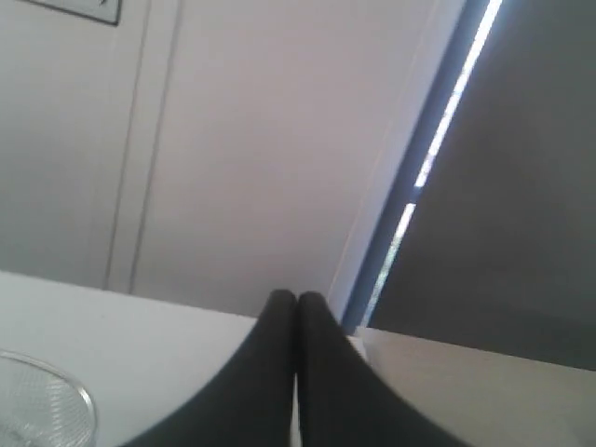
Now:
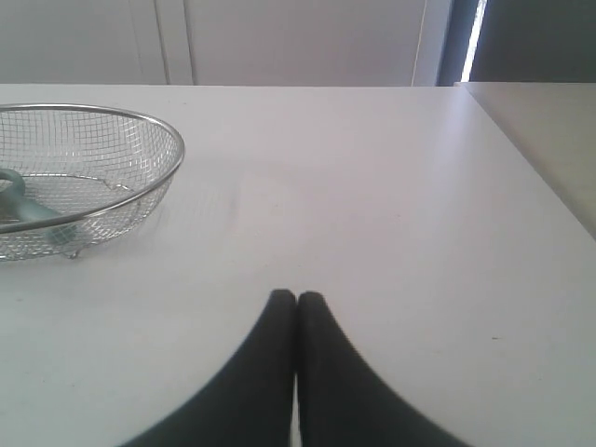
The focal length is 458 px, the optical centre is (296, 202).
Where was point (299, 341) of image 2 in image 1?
on the gripper
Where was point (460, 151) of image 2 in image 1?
hidden
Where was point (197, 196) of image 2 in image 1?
out of view
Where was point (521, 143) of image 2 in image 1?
hidden
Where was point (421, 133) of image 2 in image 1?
hidden
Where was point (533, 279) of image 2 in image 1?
out of view
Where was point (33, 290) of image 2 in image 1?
out of view
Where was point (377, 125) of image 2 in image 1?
hidden
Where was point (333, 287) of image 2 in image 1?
out of view
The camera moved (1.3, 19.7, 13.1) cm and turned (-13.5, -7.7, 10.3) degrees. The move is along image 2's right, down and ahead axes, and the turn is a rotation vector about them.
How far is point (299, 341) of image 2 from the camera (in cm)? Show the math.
Match in image 1: it moves with the camera, so can't triangulate
Estimated depth ≈ 9.3 cm
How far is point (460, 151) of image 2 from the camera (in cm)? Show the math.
Match in image 1: hidden, so can't triangulate
Estimated depth ≈ 54.6 cm
